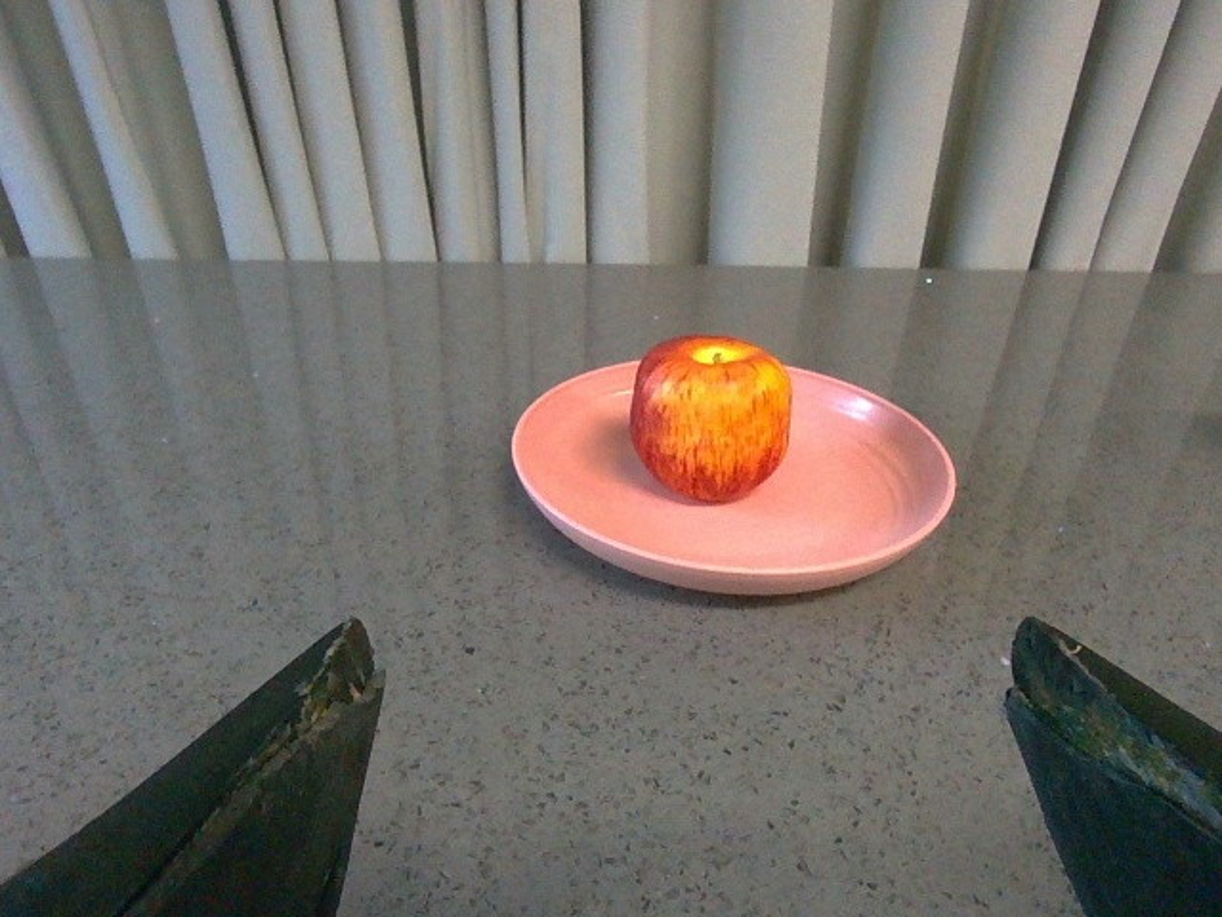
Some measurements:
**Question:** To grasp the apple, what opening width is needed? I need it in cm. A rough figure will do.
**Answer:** 7cm

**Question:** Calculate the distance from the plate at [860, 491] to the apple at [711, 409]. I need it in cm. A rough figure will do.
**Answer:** 9cm

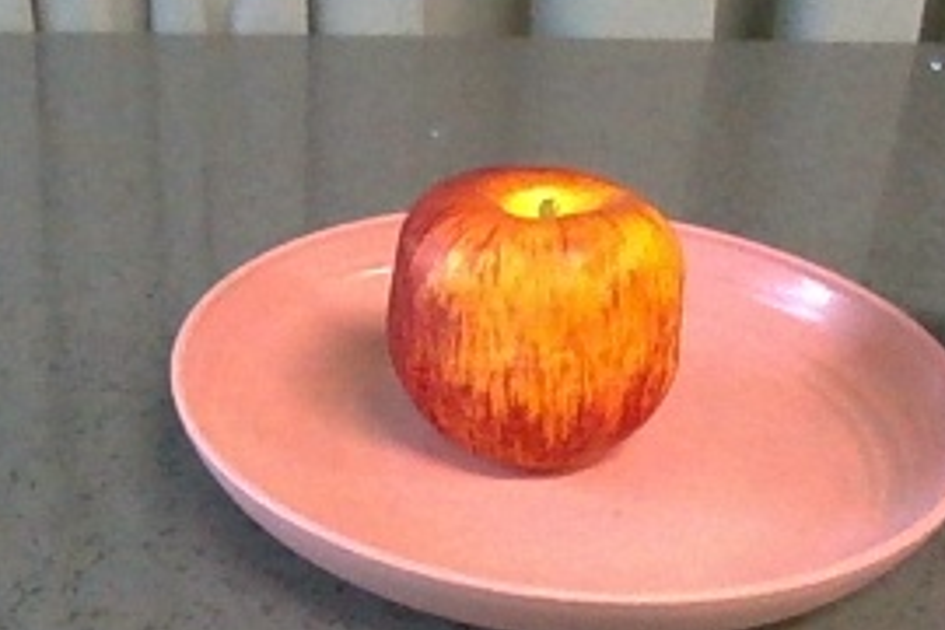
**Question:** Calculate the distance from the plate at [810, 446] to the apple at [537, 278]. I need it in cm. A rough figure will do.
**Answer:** 9cm

